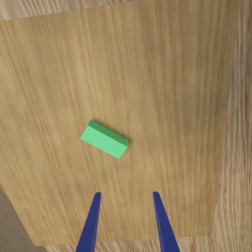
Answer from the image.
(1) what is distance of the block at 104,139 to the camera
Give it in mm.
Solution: 212
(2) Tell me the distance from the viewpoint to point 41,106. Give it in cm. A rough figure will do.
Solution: 21
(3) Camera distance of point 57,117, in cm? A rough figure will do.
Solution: 22
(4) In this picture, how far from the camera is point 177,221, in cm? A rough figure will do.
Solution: 29
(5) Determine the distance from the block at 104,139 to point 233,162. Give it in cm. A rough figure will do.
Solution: 16
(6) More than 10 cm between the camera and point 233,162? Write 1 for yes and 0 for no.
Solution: 1
